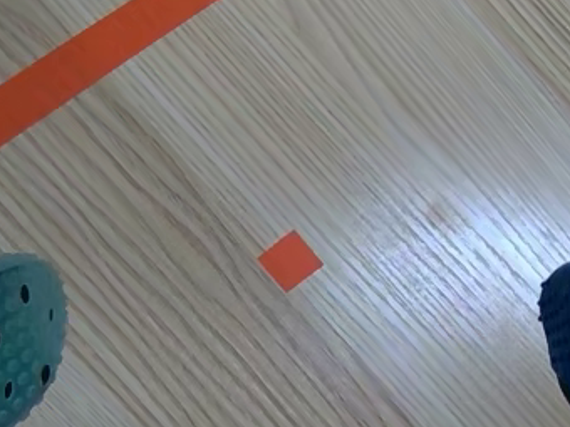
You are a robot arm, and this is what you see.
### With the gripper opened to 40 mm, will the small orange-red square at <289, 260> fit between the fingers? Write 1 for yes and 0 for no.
1

